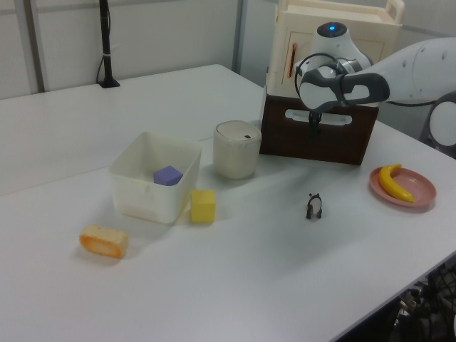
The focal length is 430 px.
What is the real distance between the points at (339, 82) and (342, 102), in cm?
4.6
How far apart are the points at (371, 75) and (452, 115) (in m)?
0.222
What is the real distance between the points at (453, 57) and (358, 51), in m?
0.317
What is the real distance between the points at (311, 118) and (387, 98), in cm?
36.0
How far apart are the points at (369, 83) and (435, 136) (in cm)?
20.1
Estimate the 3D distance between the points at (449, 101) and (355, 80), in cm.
23.5
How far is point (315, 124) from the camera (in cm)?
119.3
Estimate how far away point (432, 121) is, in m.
0.680
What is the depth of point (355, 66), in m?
0.982
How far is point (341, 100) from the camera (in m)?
0.918
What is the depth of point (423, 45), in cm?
77.1
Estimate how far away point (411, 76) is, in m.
0.777
